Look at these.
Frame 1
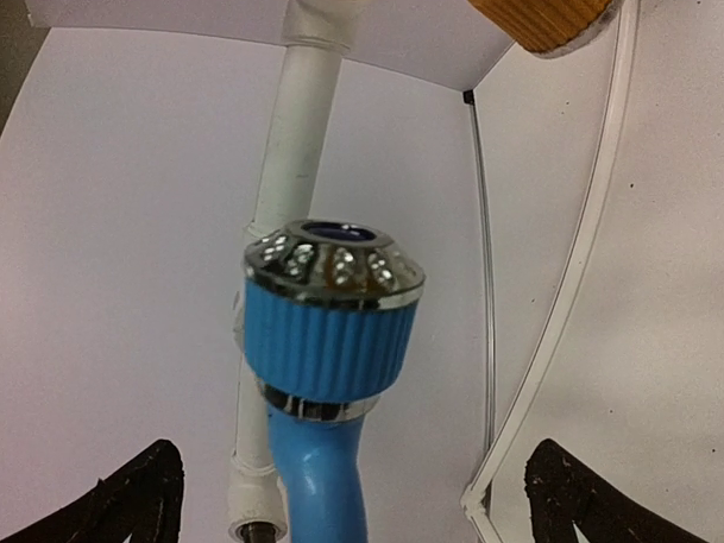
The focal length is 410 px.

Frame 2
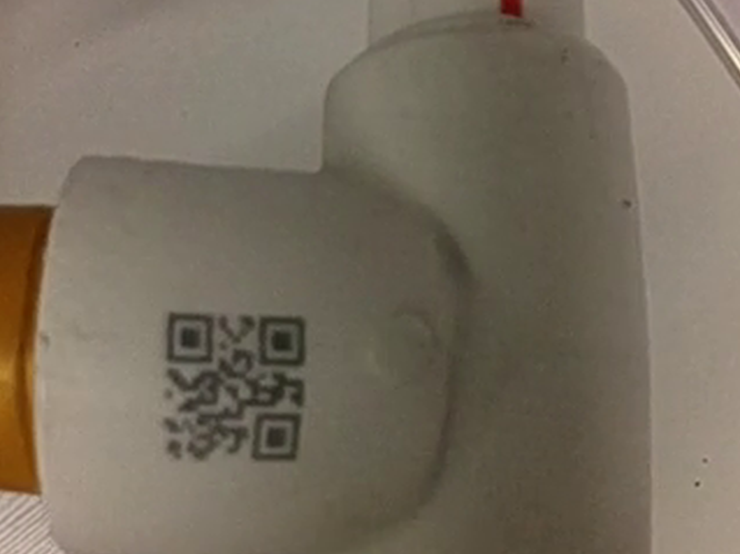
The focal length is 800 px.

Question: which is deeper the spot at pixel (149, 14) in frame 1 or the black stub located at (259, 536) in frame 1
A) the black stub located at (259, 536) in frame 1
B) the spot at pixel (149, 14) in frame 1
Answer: B

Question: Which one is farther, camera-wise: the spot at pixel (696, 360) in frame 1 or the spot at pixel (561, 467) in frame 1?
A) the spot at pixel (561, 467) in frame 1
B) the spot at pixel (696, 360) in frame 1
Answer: B

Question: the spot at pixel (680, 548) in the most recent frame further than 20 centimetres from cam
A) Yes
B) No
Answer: A

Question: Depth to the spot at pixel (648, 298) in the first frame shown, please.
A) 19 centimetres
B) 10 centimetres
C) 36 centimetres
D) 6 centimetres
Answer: C

